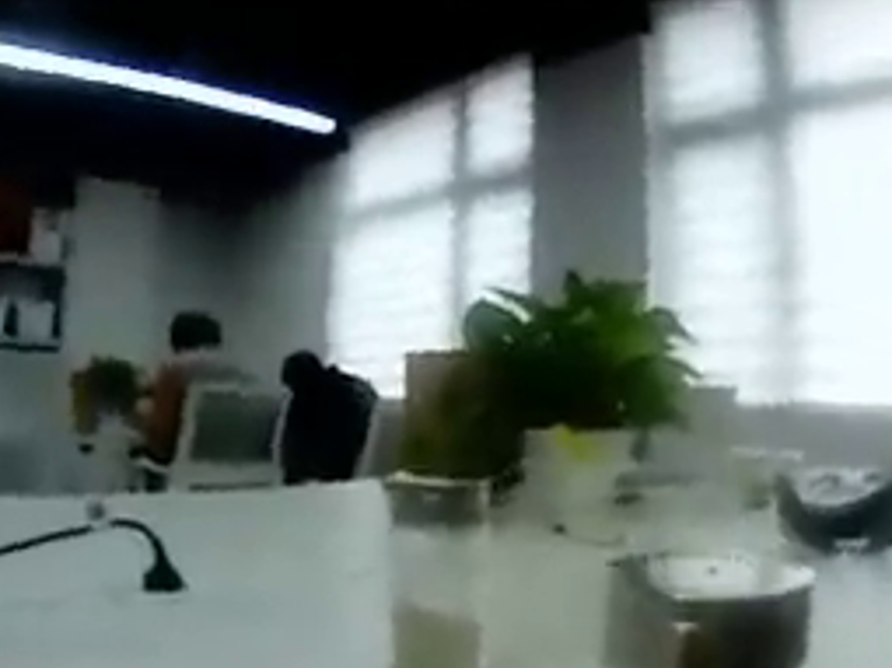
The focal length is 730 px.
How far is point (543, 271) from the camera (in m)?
3.313
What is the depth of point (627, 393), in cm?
105.9
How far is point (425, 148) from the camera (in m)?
3.977
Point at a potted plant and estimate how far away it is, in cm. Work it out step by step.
Location: (578, 372)
Endpoints: (491, 439), (668, 314)
Size in the image = √((668 - 491)² + (439 - 314)²) = 217 px
Actual size ≈ 33.0 cm
Distance = focal length · actual size / size in the image = 730 · 33.0 / 217 = 111.0 cm
